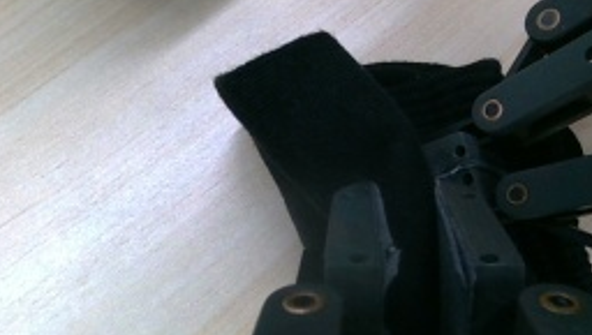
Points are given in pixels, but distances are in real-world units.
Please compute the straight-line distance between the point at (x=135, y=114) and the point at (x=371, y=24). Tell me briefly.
Somewhere around 0.081 meters.
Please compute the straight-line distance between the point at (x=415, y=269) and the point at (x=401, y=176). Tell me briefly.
Somewhere around 0.017 meters.
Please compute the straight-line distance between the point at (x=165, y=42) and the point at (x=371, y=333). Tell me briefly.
Somewhere around 0.120 meters.
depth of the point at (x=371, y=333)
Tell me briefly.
Somewhere near 0.070 meters.
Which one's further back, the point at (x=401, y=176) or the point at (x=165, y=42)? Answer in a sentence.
It's the point at (x=165, y=42).
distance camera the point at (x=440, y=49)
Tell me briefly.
Somewhere near 0.171 meters.
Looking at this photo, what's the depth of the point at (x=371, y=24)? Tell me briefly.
About 0.169 meters from the camera.
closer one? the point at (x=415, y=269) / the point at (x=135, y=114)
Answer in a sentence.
The closer one is the point at (x=415, y=269).
